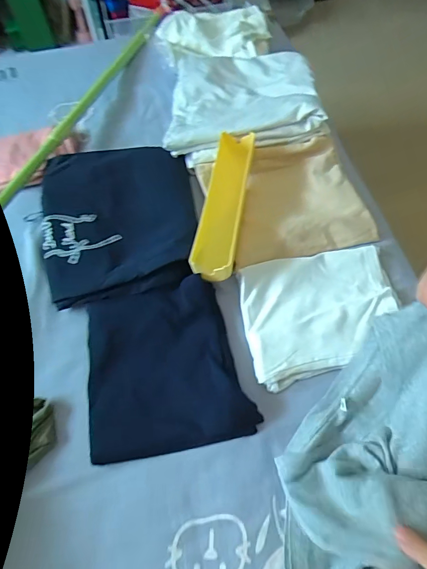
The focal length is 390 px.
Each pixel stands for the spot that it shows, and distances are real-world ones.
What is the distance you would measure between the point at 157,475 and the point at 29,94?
0.753 m

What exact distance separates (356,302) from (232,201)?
24.3 cm

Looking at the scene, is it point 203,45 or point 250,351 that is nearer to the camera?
point 250,351

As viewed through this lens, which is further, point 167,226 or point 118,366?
point 167,226

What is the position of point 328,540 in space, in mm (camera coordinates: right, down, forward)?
(106, 237, 359)

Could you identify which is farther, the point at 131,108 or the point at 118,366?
the point at 131,108

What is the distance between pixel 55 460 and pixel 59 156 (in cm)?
46.4

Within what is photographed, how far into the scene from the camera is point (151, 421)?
478 mm

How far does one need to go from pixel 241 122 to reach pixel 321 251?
246mm

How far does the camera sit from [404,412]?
41.5 cm

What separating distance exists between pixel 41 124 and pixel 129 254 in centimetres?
41.9

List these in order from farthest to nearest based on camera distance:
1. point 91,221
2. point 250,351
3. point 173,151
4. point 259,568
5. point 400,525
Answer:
point 173,151 → point 91,221 → point 250,351 → point 259,568 → point 400,525

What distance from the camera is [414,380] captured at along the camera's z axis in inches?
16.32

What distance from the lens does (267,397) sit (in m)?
0.490

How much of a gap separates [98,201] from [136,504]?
1.384ft

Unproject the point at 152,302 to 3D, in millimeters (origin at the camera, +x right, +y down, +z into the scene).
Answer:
(-84, 25, 532)

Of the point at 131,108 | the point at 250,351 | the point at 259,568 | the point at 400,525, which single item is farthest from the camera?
the point at 131,108

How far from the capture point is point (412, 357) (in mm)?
415

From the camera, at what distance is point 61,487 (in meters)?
0.449

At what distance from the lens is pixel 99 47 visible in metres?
0.858

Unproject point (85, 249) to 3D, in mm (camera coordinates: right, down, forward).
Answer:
(-186, -51, 562)

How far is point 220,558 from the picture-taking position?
0.413m

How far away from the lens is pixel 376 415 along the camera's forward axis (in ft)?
1.465
